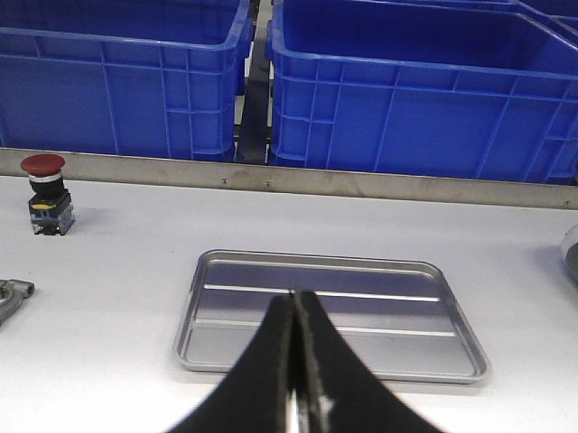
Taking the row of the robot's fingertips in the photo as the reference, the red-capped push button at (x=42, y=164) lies above it.
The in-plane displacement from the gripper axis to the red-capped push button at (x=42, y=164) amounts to 23.9cm to the left and 4.3cm down.
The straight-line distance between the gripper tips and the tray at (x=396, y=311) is 29.7cm.
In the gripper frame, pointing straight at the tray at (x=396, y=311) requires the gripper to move down.
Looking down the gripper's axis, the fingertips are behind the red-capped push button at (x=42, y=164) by 31.8cm.
